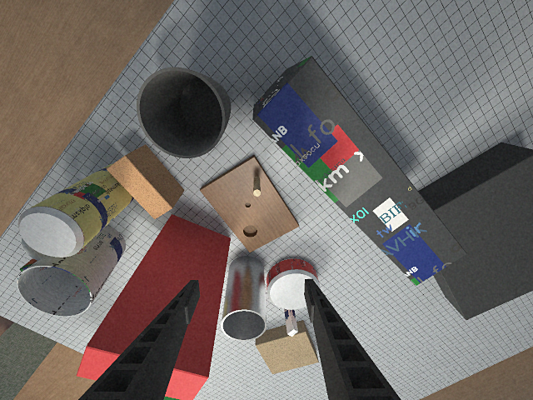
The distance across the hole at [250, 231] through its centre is 2.1 centimetres.
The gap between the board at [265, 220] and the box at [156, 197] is 2.4 centimetres.
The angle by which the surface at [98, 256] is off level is 86°.
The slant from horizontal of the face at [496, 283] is 0°.
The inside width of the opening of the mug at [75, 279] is 7.7 centimetres.
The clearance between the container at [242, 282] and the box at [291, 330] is 7.8 centimetres.
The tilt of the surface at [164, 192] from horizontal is 89°.
